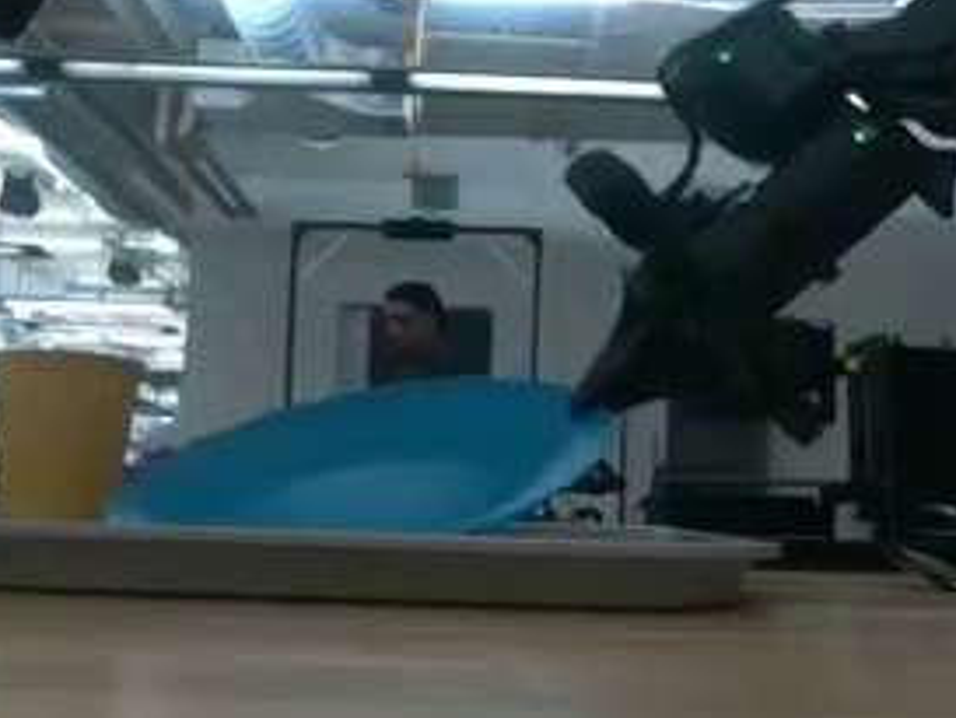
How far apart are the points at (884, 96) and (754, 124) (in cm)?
7.4
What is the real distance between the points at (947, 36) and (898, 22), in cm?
2.5
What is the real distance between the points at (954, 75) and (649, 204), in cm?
14.9
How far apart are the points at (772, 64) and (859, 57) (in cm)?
5.2
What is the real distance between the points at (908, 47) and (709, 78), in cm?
10.8
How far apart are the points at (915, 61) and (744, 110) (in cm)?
9.0
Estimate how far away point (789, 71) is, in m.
0.575
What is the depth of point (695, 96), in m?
0.612
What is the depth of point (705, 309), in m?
0.571
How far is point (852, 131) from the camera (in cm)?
55.3
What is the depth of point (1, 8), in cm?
46.2
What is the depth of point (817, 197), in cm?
55.1
